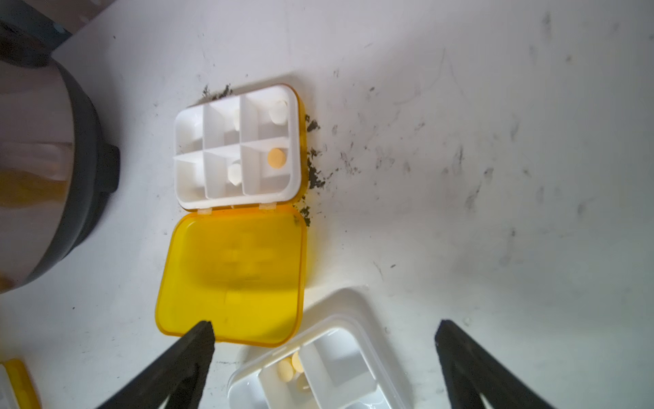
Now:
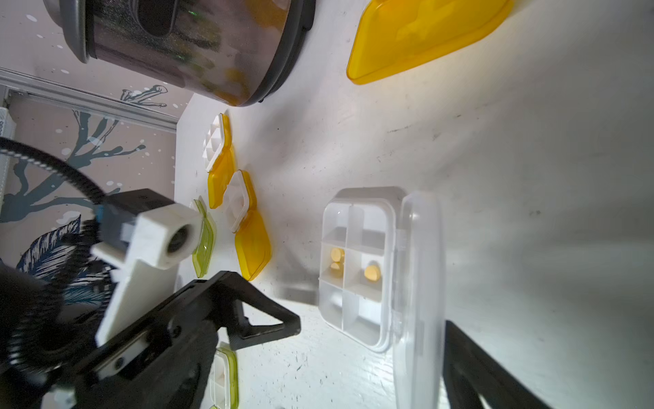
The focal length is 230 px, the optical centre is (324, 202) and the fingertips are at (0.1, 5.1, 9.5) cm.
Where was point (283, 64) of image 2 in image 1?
[74, 237]
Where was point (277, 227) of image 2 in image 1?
out of view
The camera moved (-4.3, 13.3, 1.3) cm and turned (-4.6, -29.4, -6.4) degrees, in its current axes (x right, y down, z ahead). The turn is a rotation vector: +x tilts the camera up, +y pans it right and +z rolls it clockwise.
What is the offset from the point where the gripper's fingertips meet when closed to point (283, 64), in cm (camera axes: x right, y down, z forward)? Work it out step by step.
Same point in image 1: (74, 237)
Lens distortion: small, but non-square pixels can throw off triangulation
Depth by eye ≈ 24.5 cm
Right of the camera ≈ -4.4 cm
Down from the camera ≈ -13.6 cm
Offset = (right, down, depth) − fingertips = (-4.4, -13.6, 24.5) − (0.1, 5.1, 9.5) = (-4.5, -18.7, 15.0) cm
Between the fingers? no
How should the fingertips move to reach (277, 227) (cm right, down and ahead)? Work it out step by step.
Same point in image 1: out of view, so can't triangulate
Depth by eye ≈ 27.2 cm
Right of the camera ≈ -5.6 cm
Down from the camera ≈ 2.8 cm
Offset = (right, down, depth) − fingertips = (-5.6, 2.8, 27.2) − (0.1, 5.1, 9.5) = (-5.7, -2.3, 17.7) cm
Between the fingers? no
